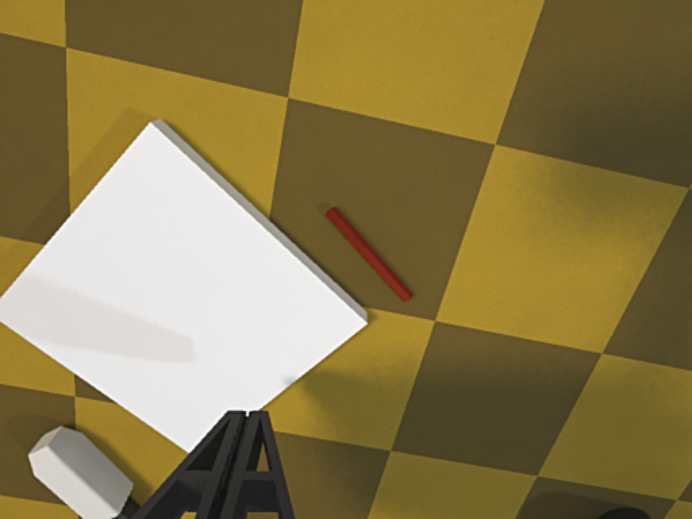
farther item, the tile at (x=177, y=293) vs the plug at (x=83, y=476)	plug
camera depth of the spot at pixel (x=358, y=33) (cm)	10
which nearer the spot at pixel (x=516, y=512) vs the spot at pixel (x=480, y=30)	spot at pixel (x=480, y=30)
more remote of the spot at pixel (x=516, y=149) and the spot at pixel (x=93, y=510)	spot at pixel (x=93, y=510)
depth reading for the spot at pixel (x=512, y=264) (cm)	12
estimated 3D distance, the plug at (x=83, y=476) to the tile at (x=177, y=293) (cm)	7
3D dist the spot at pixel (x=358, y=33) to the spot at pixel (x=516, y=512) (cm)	16
